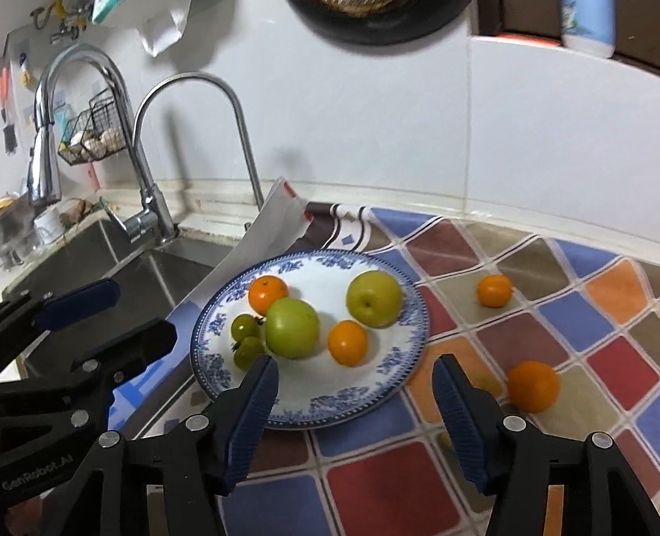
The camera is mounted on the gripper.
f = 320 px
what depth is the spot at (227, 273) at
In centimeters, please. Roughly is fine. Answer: Roughly 35 cm
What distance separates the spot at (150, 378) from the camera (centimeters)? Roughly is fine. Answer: Roughly 28 cm
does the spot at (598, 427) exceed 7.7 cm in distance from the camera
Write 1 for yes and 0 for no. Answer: 1
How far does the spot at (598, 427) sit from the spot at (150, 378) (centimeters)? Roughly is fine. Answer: Roughly 40 cm
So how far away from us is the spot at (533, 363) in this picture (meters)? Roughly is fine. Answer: Roughly 0.18 m
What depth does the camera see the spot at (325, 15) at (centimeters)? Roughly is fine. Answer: Roughly 26 cm
